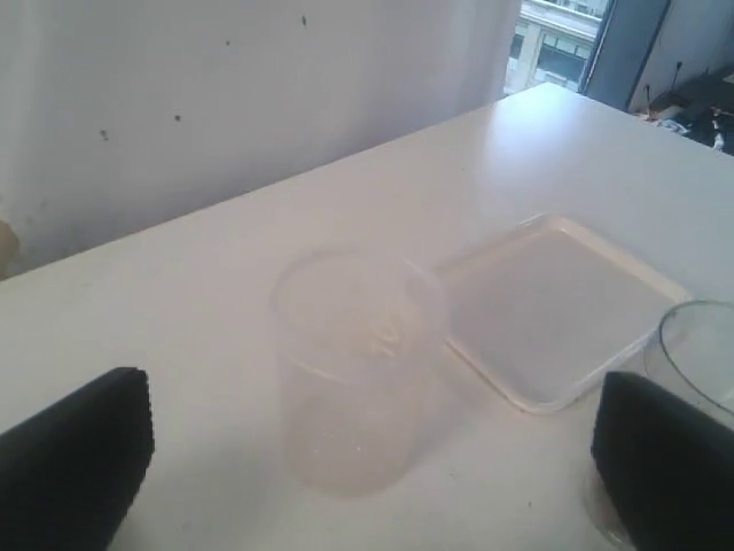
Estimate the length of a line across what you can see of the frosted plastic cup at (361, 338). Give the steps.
Physical size: about 15.6 cm
Edge pixels: (353, 248), (375, 489)
Apparent size = sqrt((375 - 353)^2 + (489 - 248)^2) = 242 px
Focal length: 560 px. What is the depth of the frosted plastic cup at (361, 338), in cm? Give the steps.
Depth = focal length * physical size / apparent size = 560 * 15.6 / 242 = 36.1 cm
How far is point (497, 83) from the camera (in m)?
0.92
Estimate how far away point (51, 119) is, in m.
0.48
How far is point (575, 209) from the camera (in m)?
0.64
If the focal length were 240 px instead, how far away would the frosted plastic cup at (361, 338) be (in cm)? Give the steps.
Depth = focal length * physical size / apparent size = 240 * 15.6 / 242 = 15.5 cm
